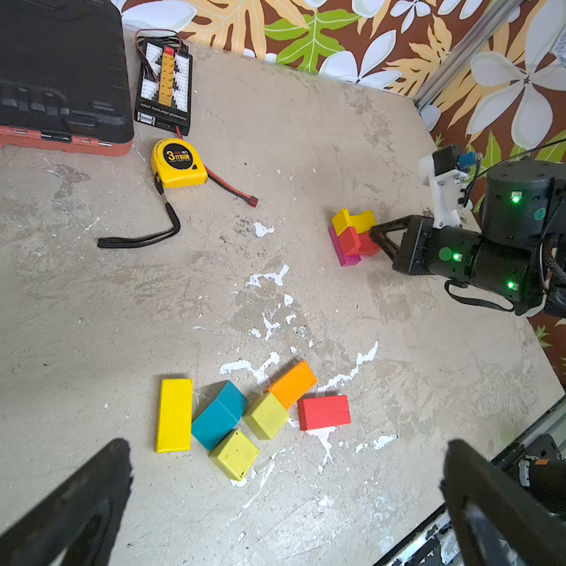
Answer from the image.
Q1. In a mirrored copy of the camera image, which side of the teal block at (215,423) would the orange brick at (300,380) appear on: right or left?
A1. left

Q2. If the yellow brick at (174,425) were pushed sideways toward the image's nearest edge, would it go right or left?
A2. left

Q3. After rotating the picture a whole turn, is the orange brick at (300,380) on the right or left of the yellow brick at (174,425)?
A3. right

